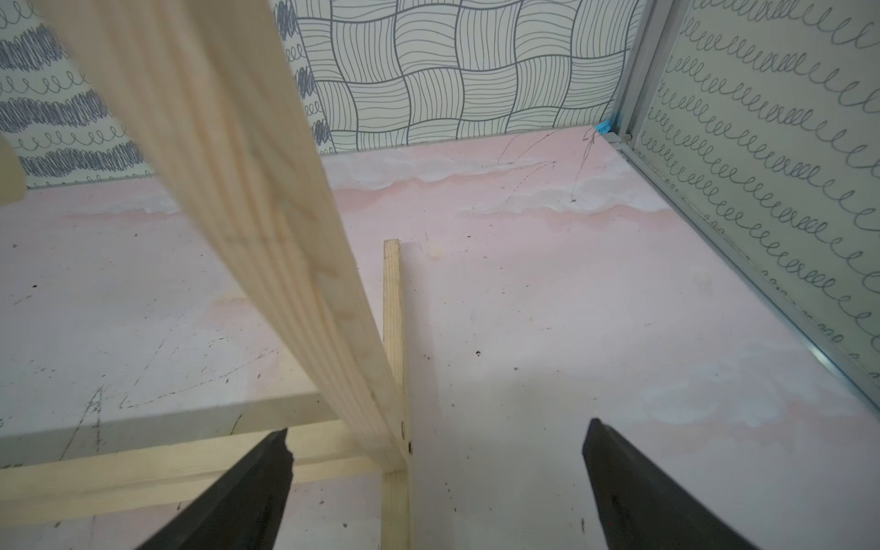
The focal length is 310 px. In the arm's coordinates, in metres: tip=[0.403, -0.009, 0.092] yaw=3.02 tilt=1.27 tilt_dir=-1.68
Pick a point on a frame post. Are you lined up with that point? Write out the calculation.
Frame post: at (214, 167)
Going straight down, the gripper lands at: (445, 503)
Offset right in the image ~ -0.023 m
Offset up in the image ~ 0.001 m
Image right, in the arm's axes = (cos(yaw), sin(yaw)) = (cos(3.02), sin(3.02)) = (-0.993, 0.121)
Image up, in the arm's axes = (-sin(yaw), cos(yaw)) = (-0.121, -0.993)
Move = offset right * image right + offset up * image up = -0.023 * (-0.993, 0.121) + 0.001 * (-0.121, -0.993) = (0.023, -0.004) m
New position = tip + move = (0.403, -0.009) + (0.023, -0.004) = (0.426, -0.013) m
Length of the move = sqrt(0.023**2 + (-0.004)**2) = 0.023 m
Lined up (within 0.02 m)? 0.023 >= 0.02, so no
